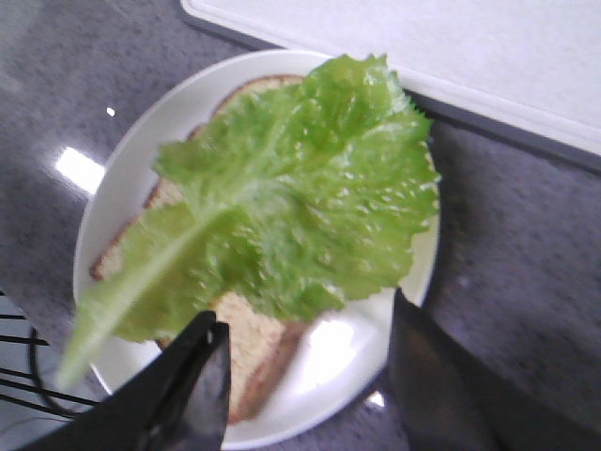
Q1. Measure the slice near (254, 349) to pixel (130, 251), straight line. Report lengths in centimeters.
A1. 6.9 cm

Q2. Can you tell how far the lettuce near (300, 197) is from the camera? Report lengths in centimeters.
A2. Its depth is about 17.2 cm.

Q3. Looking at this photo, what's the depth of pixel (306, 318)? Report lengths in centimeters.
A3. Around 16.0 cm.

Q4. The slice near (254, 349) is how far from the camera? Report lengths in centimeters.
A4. 18.6 cm from the camera.

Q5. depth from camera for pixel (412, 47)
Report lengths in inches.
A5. Close to 8.4 in.

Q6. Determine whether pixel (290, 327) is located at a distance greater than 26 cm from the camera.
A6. no

